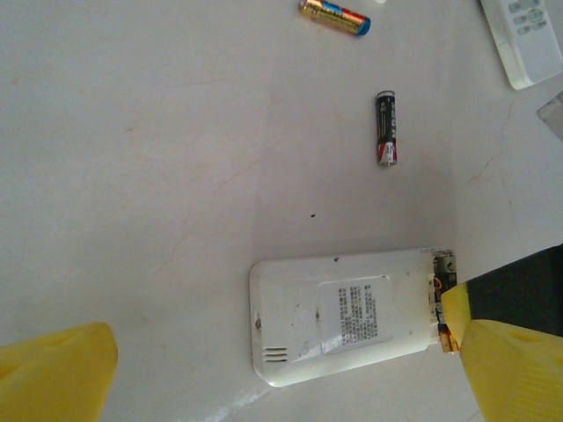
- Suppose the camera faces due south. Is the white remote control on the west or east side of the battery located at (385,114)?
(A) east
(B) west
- (B) west
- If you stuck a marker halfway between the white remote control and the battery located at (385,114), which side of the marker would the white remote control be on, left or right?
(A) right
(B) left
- (A) right
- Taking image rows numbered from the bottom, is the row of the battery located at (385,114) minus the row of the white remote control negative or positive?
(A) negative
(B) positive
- (A) negative
